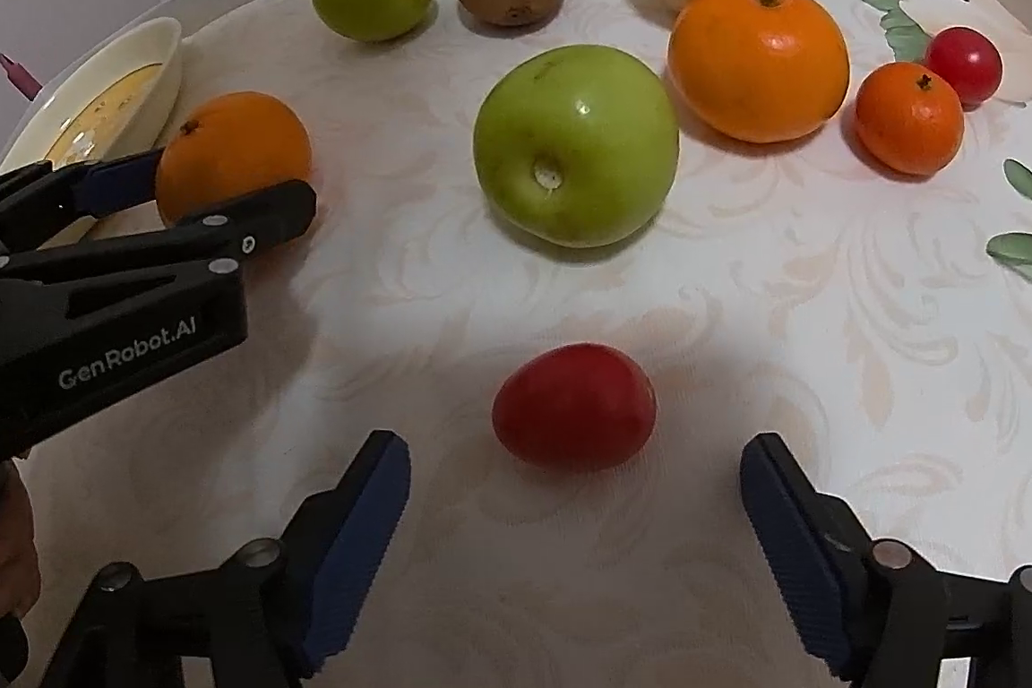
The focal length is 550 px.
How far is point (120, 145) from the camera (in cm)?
18.4
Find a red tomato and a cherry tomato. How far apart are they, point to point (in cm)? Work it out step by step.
Red tomato: at (576, 406), depth ~ 10.7 cm
Cherry tomato: at (964, 65), depth ~ 14.7 cm
Difference in the image plane ~ 17.6 cm
Depth difference = 14.7 - 10.7 = 4.0 cm
Total distance = sqrt(difference in the image plane**2 + depth difference**2) = sqrt(17.6**2 + 4.0**2) = 18.0 cm
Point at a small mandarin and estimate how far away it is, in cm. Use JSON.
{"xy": [909, 116], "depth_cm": 13.3}
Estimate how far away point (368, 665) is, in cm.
10.6
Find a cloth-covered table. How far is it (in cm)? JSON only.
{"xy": [838, 316], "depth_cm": 13.3}
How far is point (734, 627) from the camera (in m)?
0.102
